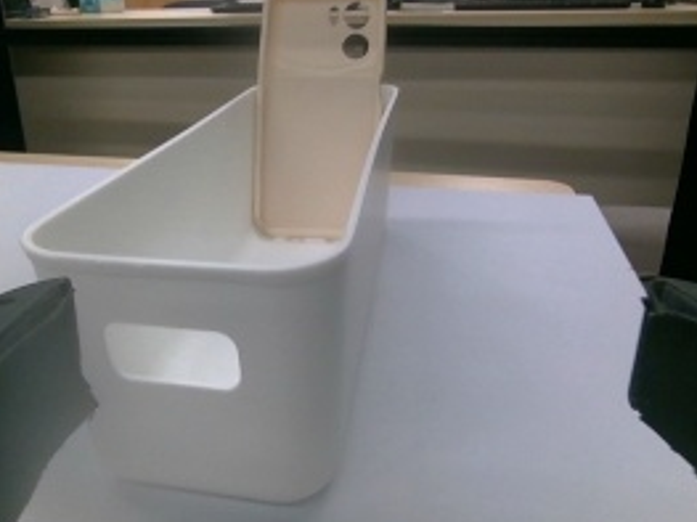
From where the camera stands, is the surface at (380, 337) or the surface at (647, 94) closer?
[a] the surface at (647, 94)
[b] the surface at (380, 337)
[b] the surface at (380, 337)
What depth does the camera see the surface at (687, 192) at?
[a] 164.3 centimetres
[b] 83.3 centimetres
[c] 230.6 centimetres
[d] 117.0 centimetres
[d] 117.0 centimetres
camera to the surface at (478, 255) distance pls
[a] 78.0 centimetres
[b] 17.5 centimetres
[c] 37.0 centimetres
[c] 37.0 centimetres
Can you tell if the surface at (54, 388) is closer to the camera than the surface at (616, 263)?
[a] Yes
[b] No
[a] Yes
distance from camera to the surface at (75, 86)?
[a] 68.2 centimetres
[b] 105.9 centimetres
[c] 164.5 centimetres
[c] 164.5 centimetres
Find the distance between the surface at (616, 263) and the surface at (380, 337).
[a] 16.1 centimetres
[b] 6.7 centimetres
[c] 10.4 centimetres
[a] 16.1 centimetres
